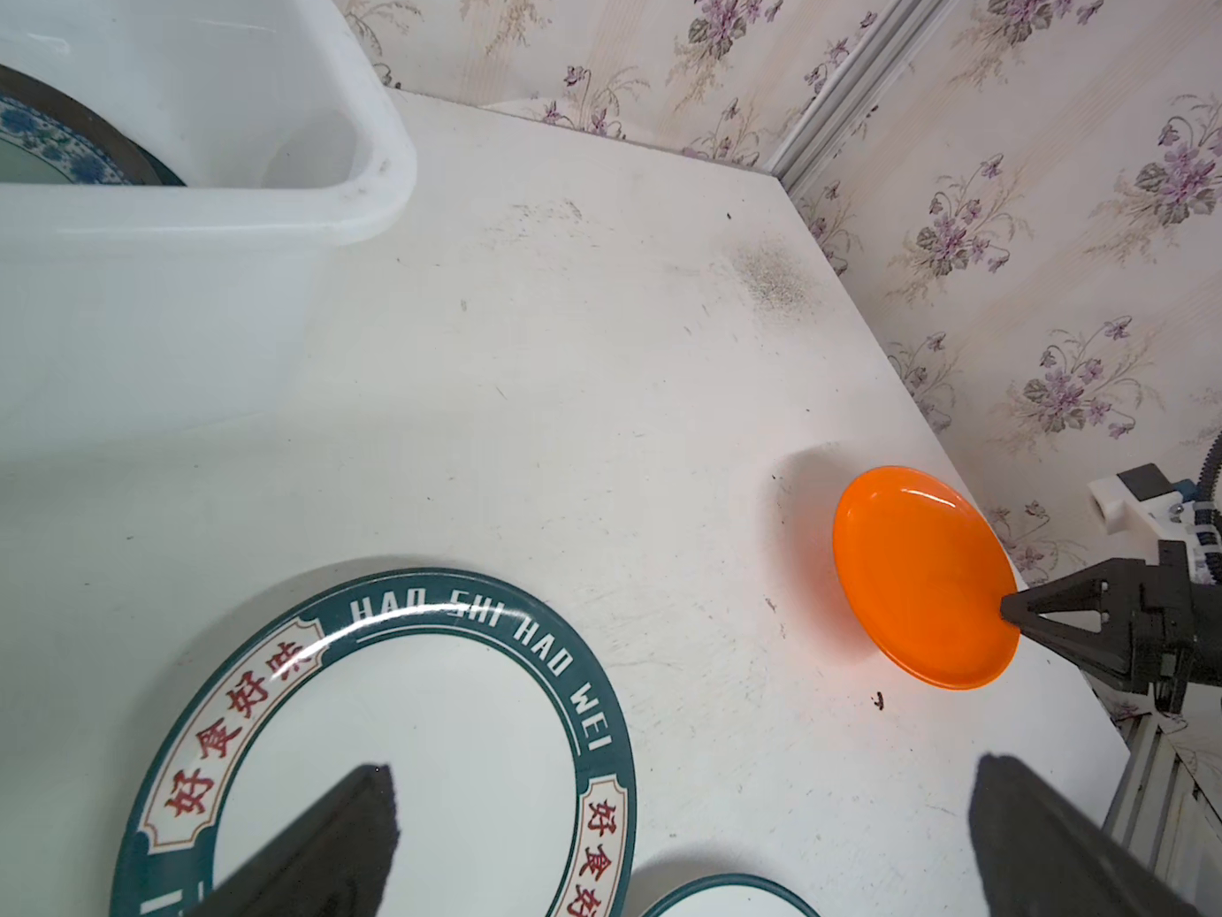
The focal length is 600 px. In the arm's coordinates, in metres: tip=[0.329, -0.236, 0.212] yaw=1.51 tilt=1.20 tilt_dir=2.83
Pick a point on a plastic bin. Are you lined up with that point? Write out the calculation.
Plastic bin: pixel (60, 315)
Going straight down, the gripper lands at: (420, 882)
Gap right in the picture ~ -0.147 m
Gap up in the picture ~ 0.112 m
Picture right, in the arm's axes = (cos(yaw), sin(yaw)) = (cos(1.51), sin(1.51)) = (0.061, 0.998)
Picture up, in the arm's axes = (-sin(yaw), cos(yaw)) = (-0.998, 0.061)
Move = gap right * picture right + gap up * picture up = -0.147 * (0.061, 0.998) + 0.112 * (-0.998, 0.061) = (-0.121, -0.140) m
Target = tip + move = (0.329, -0.236) + (-0.121, -0.140) = (0.208, -0.376) m
Length of the move = sqrt((-0.121)**2 + (-0.140)**2) = 0.185 m
Lined up (within 0.02 m)? 0.185 >= 0.02, so no
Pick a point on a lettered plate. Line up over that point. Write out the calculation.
Lettered plate: pixel (426, 672)
Going straight down, the gripper lands at: (420, 882)
Gap right in the picture ~ -0.016 m
Gap up in the picture ~ 0.071 m
Picture right, in the arm's axes = (cos(yaw), sin(yaw)) = (cos(1.51), sin(1.51)) = (0.061, 0.998)
Picture up, in the arm's axes = (-sin(yaw), cos(yaw)) = (-0.998, 0.061)
Move = gap right * picture right + gap up * picture up = -0.016 * (0.061, 0.998) + 0.071 * (-0.998, 0.061) = (-0.072, -0.012) m
Target = tip + move = (0.329, -0.236) + (-0.072, -0.012) = (0.257, -0.248) m
Length of the move = sqrt((-0.072)**2 + (-0.012)**2) = 0.073 m
Lined up to begin with (within 0.02 m)? 0.073 >= 0.02, so no
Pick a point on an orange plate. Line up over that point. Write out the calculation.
Orange plate: pixel (921, 558)
Going straight down, the gripper lands at: (420, 882)
Gap right in the picture ~ 0.299 m
Gap up in the picture ~ 0.195 m
Picture right, in the arm's axes = (cos(yaw), sin(yaw)) = (cos(1.51), sin(1.51)) = (0.061, 0.998)
Picture up, in the arm's axes = (-sin(yaw), cos(yaw)) = (-0.998, 0.061)
Move = gap right * picture right + gap up * picture up = 0.299 * (0.061, 0.998) + 0.195 * (-0.998, 0.061) = (-0.176, 0.310) m
Target = tip + move = (0.329, -0.236) + (-0.176, 0.310) = (0.153, 0.074) m
Length of the move = sqrt((-0.176)**2 + 0.310**2) = 0.356 m
Lined up to begin with (within 0.02 m)? 0.356 >= 0.02, so no
